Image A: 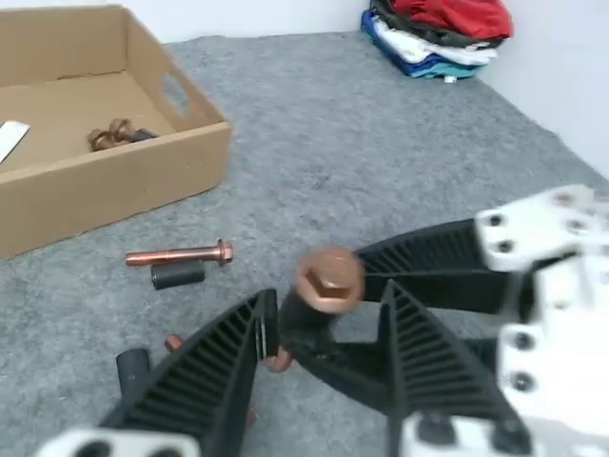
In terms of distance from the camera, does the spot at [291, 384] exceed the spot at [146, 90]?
no

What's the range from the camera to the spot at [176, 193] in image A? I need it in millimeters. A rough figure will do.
344 millimeters

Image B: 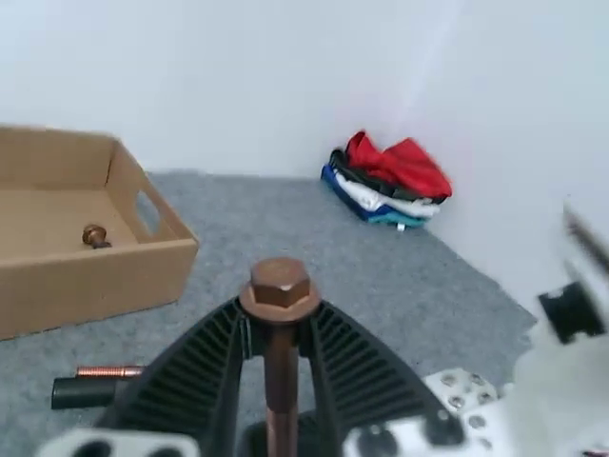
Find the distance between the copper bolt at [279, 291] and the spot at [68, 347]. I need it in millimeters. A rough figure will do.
261 millimeters

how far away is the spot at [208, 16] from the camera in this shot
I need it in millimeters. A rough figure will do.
497 millimeters

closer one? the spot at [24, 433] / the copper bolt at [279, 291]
the copper bolt at [279, 291]

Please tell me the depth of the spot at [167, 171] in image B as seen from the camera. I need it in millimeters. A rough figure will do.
572 millimeters

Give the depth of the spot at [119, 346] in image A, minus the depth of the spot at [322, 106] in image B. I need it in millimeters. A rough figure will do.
-424 millimeters

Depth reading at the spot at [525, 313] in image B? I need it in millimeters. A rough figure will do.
649 millimeters

